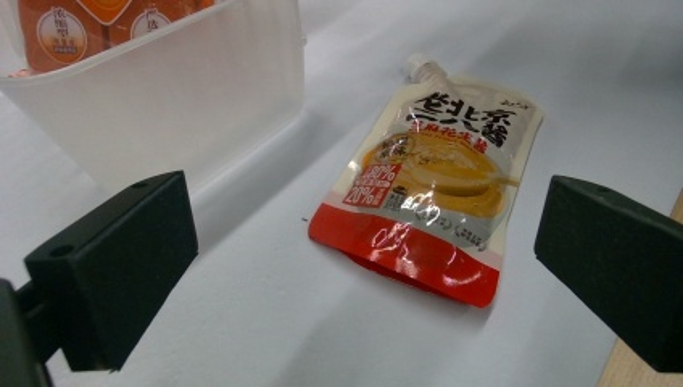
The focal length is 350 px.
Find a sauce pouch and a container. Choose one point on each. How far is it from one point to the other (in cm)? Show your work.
Sauce pouch: pixel (411, 215), depth ≈ 16.4 cm
Container: pixel (169, 104), depth ≈ 15.5 cm
Difference in the image plane ≈ 12.0 cm
Depth difference = 16.4 - 15.5 = 0.9 cm
Straight-line distance = sqrt(difference in the image plane^2 + depth difference^2) = sqrt(12.0^2 + 0.9^2) = 12.0 cm
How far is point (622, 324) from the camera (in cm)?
7.2
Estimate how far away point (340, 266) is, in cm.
17.1
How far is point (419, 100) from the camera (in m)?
0.228
